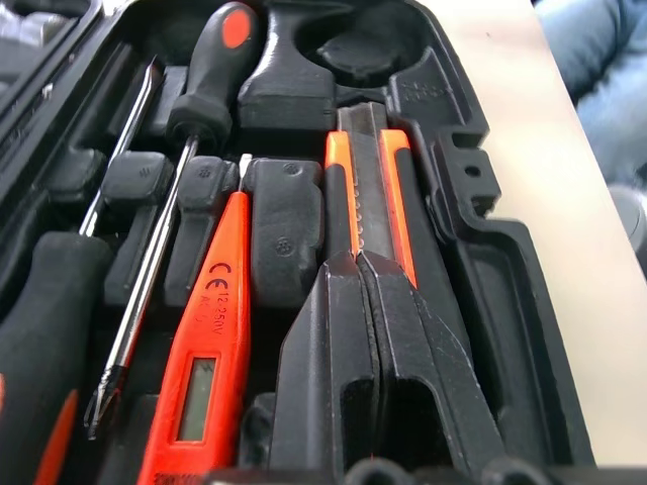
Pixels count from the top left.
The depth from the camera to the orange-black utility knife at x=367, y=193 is 129 millimetres.
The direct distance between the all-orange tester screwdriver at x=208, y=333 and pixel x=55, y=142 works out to 88 millimetres.
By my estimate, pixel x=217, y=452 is 80 millimetres from the camera.
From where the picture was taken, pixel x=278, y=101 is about 146 millimetres away.
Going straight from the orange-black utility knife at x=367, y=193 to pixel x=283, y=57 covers 75 millimetres.
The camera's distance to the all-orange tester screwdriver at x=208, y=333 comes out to 95 millimetres.
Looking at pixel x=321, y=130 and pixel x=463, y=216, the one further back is pixel x=321, y=130.
